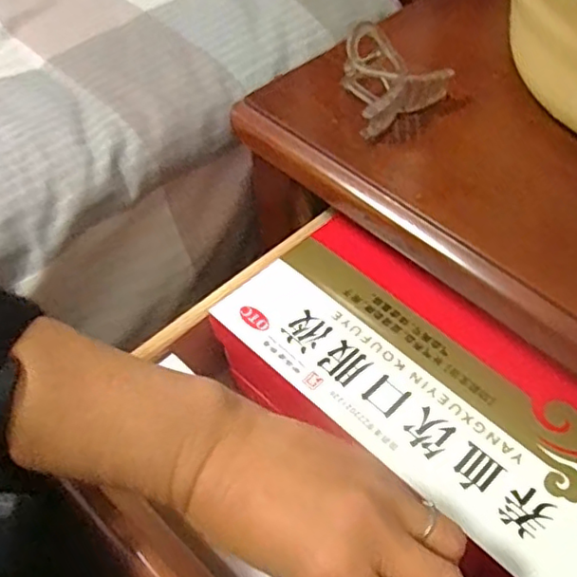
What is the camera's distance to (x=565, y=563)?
0.292 metres

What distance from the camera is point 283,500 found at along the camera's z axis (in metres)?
0.235

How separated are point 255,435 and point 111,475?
58 millimetres

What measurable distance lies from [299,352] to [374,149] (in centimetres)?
13.7

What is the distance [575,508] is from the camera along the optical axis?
1.015 feet

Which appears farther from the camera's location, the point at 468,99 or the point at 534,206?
the point at 468,99

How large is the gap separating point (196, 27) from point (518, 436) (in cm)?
42.0

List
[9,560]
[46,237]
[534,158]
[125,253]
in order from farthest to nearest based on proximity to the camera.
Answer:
[125,253], [46,237], [534,158], [9,560]

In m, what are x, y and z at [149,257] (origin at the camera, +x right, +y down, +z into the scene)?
(-0.108, -0.023, 0.498)

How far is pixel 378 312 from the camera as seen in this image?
39.7 cm

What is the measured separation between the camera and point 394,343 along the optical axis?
0.383m

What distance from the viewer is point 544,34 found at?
406mm

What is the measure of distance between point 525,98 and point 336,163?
148mm

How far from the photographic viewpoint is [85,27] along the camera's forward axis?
1.779ft

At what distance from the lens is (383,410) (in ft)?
1.166

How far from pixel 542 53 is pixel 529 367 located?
0.211 m

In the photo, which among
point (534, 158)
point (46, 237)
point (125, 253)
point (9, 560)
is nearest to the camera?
point (9, 560)

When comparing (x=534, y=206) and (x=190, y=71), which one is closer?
(x=534, y=206)

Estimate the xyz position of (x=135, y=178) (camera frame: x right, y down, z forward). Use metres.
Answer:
(-0.109, -0.077, 0.464)

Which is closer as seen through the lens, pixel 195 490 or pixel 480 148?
pixel 195 490

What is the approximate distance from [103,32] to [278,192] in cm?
18.9

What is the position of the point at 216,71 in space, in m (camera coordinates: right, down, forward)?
(-0.055, -0.170, 0.511)

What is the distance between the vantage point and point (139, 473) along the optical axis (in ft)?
0.794
